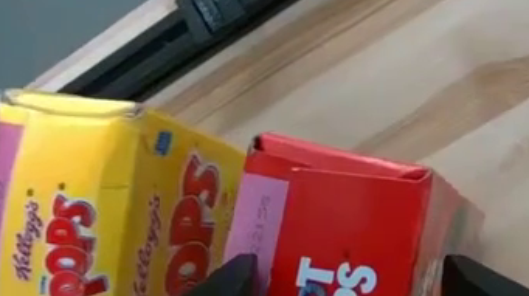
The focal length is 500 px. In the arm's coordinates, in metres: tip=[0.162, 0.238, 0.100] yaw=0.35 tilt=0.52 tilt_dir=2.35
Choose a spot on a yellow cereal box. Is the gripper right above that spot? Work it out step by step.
Yellow cereal box: at (110, 185)
Spot straight below the gripper: (358, 278)
Offset right in the image ≈ -0.057 m
Offset up in the image ≈ 0.021 m
Image right, in the arm's axes = (cos(yaw), sin(yaw)) = (cos(0.35), sin(0.35)) = (0.939, 0.343)
Image up, in the arm's axes = (-sin(yaw), cos(yaw)) = (-0.343, 0.939)
Move = offset right × image right + offset up × image up = -0.057 × (0.939, 0.343) + 0.021 × (-0.343, 0.939) = (-0.061, 0.000) m
Target = tip + move = (0.162, 0.238) + (-0.061, 0.000) = (0.101, 0.238) m
Length of the move = √((-0.061)² + 0.000²) = 0.061 m
Lined up (within 0.02 m)? 0.061 ≥ 0.02, so no
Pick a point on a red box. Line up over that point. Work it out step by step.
Red box: at (351, 220)
Spot straight below the gripper: (358, 278)
Offset right in the image ≈ 0.000 m
Offset up in the image ≈ 0.012 m
Image right, in the arm's axes = (cos(yaw), sin(yaw)) = (cos(0.35), sin(0.35)) = (0.939, 0.343)
Image up, in the arm's axes = (-sin(yaw), cos(yaw)) = (-0.343, 0.939)
Move = offset right × image right + offset up × image up = 0.000 × (0.939, 0.343) + 0.012 × (-0.343, 0.939) = (-0.004, 0.011) m
Target = tip + move = (0.162, 0.238) + (-0.004, 0.011) = (0.158, 0.249) m
Length of the move = √((-0.004)² + 0.011²) = 0.012 m
Lined up before moving (within 0.02 m)? 0.012 < 0.02, so yes
